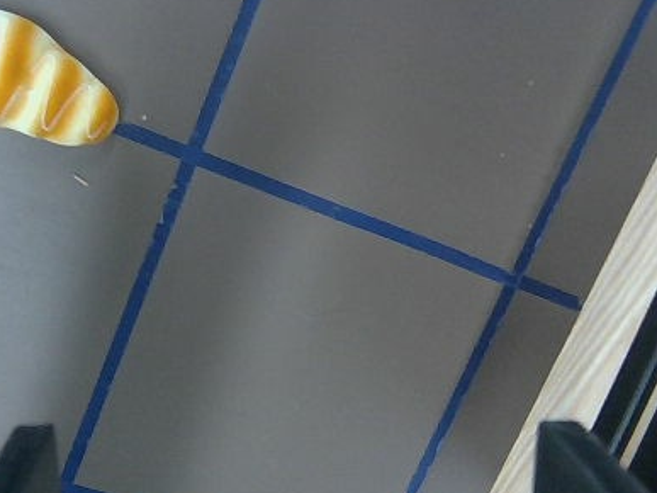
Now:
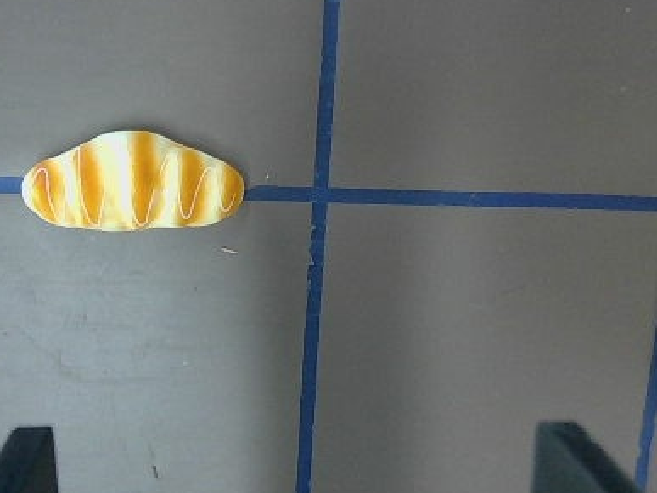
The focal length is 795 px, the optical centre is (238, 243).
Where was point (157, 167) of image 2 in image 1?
[30, 64]
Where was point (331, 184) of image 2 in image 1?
[206, 148]
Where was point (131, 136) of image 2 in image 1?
[13, 21]
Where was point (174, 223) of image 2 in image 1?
[30, 130]
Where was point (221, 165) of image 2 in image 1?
[100, 88]
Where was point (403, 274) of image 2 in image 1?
[246, 261]
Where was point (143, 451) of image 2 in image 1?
out of view
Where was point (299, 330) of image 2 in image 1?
[125, 284]
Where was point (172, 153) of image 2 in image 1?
[51, 55]
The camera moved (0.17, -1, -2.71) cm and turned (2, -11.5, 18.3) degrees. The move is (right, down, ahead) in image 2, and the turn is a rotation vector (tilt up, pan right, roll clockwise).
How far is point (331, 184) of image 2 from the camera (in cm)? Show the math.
In image 1: (206, 148)
Lens distortion: small
With the camera's turn undone = (206, 148) rotated by (-2, 11.5, -18.3) degrees = (340, 164)
Parallax in y = 164 − 184 = -20 px
Pixels from centre = 164 − 243 = -79 px
Depth = (focal length × move down − pixels from centre × move ahead) / parallax = (795 × (-1) − (-79) × (-2.71)) / (-20) = (-795 − 214.09) / (-20) = -1009.09 / (-20) = 50.5 cm
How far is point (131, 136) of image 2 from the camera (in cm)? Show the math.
In image 1: (13, 21)
Lens distortion: small
With the camera's turn undone = (13, 21) rotated by (-2, 11.5, -18.3) degrees = (126, 112)
Parallax in y = 112 − 136 = -24 px
Pixels from centre = 112 − 243 = -131 px
Depth = (focal length × move down − pixels from centre × move ahead) / parallax = (795 × (-1) − (-131) × (-2.71)) / (-24) = (-795 − 355.01) / (-24) = -1150.01 / (-24) = 47.9 cm
